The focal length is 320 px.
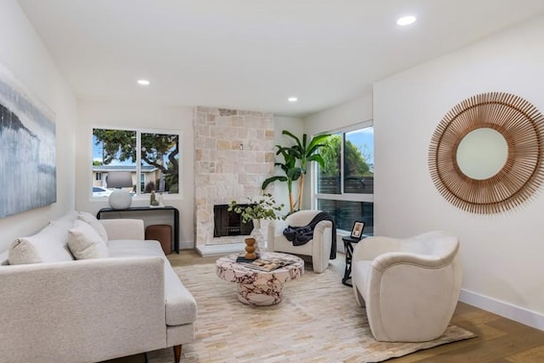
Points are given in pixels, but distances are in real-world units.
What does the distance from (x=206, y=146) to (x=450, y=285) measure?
430 cm

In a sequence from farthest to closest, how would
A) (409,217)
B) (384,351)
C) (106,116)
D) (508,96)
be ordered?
1. (106,116)
2. (409,217)
3. (508,96)
4. (384,351)

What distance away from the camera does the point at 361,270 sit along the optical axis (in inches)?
110

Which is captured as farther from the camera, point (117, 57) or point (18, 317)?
point (117, 57)

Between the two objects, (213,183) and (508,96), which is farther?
(213,183)

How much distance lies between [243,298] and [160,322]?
1.24 m

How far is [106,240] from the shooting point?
3376 millimetres

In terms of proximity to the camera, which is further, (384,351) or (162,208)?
(162,208)

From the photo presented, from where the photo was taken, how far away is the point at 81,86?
4.26 m

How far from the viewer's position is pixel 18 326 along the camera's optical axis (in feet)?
5.27

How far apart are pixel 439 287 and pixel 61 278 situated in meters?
2.42

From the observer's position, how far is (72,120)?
14.7 ft

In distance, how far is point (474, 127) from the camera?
10.0 ft

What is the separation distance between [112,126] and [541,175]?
5529 mm

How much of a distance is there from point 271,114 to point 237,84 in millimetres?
1898

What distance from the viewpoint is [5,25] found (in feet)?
6.68

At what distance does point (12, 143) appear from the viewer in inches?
80.2

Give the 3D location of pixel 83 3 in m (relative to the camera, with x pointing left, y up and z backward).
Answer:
(1.37, 1.29, -2.26)

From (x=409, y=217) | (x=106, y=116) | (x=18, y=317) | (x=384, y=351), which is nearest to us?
(x=18, y=317)

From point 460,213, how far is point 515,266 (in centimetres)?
63

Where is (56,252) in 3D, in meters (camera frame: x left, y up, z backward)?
(1.38, -0.45, -2.00)

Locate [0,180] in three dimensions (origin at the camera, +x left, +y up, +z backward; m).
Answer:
(1.61, 0.01, -1.84)

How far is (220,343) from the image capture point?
7.66 feet
